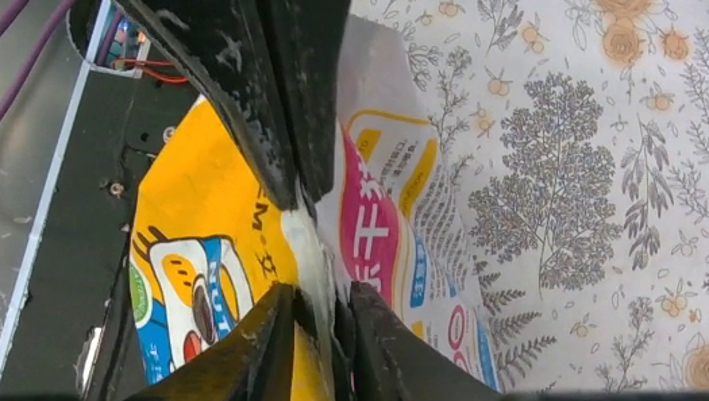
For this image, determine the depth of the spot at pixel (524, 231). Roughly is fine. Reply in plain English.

It's 41 centimeters away.

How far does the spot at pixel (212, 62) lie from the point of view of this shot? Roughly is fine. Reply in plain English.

9 centimeters.

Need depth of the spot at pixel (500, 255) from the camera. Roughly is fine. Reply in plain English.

The spot at pixel (500, 255) sits about 41 centimeters away.

